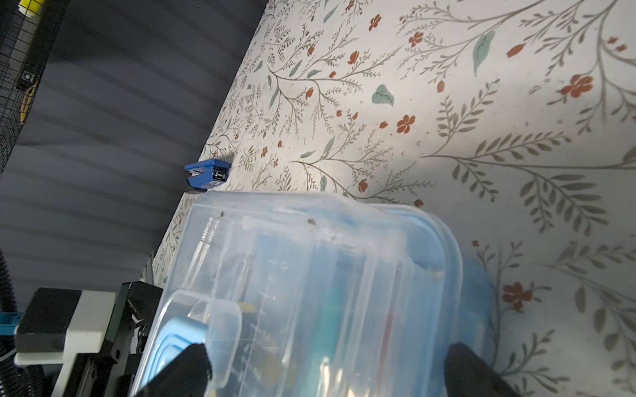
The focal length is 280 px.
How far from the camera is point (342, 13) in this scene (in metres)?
0.360

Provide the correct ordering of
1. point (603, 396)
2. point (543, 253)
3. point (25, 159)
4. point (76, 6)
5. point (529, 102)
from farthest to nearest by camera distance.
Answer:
point (25, 159) → point (76, 6) → point (529, 102) → point (543, 253) → point (603, 396)

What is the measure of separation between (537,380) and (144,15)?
73.6 cm

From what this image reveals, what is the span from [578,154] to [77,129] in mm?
747

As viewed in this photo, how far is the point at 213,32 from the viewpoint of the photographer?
616 millimetres

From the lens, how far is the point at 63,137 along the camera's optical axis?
553mm

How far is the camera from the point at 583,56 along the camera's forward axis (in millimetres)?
151

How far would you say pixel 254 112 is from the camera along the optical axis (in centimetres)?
48.2

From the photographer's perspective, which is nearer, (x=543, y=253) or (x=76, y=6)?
(x=543, y=253)

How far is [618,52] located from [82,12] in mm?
719

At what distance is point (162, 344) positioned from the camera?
15.0 centimetres

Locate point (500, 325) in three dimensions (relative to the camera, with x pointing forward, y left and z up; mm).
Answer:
(144, -99, -64)

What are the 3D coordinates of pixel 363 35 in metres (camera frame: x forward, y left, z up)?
(0.312, -0.051, 0.172)

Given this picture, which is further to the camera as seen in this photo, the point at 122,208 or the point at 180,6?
the point at 122,208

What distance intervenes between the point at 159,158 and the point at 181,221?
15.4cm

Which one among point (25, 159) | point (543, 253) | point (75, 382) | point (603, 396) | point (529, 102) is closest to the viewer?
point (603, 396)

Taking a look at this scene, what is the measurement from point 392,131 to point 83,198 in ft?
2.213

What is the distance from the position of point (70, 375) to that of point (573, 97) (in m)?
0.375

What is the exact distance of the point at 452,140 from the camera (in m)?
0.195

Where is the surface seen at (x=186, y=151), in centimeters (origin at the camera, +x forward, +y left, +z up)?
(67.6, 31.7, 10.5)

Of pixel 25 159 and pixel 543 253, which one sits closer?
pixel 543 253

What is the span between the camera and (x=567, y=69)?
6.12 inches

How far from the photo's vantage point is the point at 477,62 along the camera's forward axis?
19.8 centimetres
